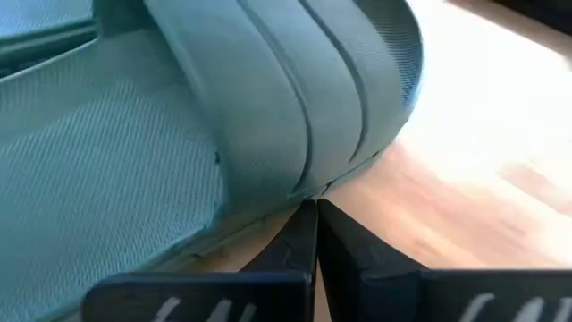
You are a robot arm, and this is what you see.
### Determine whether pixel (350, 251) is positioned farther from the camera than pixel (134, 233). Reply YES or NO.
NO

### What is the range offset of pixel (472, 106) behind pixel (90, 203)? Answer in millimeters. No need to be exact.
52 mm

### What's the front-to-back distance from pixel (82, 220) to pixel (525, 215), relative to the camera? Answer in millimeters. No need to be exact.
25 mm

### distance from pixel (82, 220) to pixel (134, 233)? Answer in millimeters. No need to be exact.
19 mm

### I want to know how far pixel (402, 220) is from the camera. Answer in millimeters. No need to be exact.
120 mm

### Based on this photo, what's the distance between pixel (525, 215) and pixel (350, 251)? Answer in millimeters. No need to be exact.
108 mm

